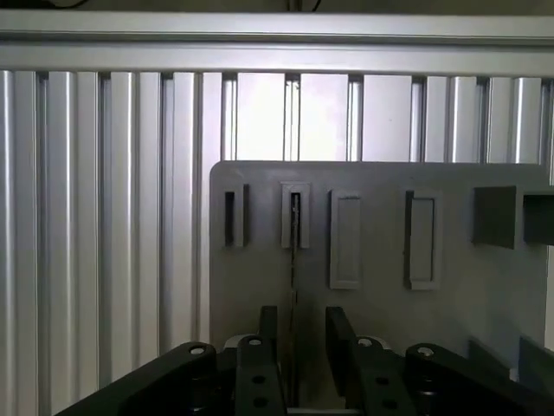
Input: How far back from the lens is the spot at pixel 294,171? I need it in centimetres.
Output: 20.8 centimetres
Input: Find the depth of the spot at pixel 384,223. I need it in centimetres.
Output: 20.7 centimetres
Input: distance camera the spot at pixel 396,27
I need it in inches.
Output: 8.3 inches
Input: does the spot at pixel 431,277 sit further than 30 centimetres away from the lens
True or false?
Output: false
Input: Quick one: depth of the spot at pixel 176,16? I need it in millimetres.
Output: 212 millimetres
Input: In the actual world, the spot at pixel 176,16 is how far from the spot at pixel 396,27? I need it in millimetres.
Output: 138 millimetres
